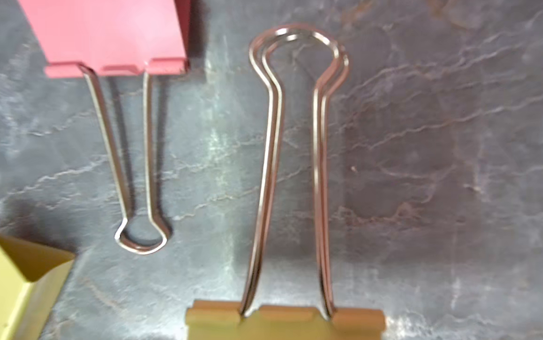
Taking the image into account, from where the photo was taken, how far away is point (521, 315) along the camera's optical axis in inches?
4.76

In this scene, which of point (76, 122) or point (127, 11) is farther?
point (76, 122)

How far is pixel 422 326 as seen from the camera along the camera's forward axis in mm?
125

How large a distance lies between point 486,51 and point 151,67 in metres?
0.120

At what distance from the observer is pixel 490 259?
0.121 m

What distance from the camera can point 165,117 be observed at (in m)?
0.128

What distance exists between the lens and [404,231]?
12.3 centimetres

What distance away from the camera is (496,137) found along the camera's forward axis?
117 mm

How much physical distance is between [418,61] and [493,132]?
0.123 feet

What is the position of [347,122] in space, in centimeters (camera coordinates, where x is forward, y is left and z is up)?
(12.1, -2.9, 1.7)

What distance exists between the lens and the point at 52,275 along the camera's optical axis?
126 millimetres

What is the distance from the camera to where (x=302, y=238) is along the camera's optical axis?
0.416ft

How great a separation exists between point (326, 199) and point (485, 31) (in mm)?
80

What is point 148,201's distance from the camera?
12.8cm

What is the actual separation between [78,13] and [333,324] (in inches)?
4.81

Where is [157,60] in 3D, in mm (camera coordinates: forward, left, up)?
(116, 40, 35)

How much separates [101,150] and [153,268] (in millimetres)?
50

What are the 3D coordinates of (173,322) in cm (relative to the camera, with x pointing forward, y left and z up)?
(13.6, 4.3, -6.2)
